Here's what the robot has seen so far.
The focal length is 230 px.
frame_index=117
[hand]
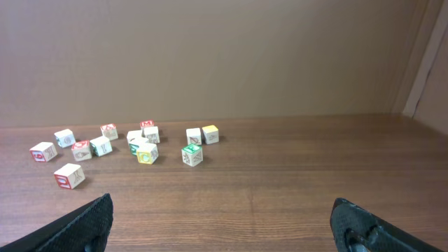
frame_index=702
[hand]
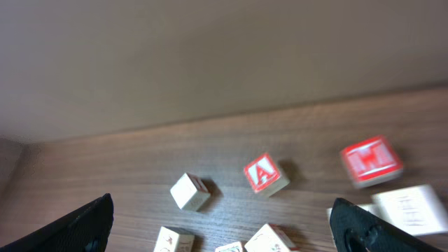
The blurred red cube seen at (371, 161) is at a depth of 17.9cm.
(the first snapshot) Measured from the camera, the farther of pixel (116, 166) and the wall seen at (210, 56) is the wall seen at (210, 56).
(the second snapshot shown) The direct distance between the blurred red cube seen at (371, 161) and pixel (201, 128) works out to 21.5cm.
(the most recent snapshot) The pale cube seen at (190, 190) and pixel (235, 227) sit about 6.6cm from each other.
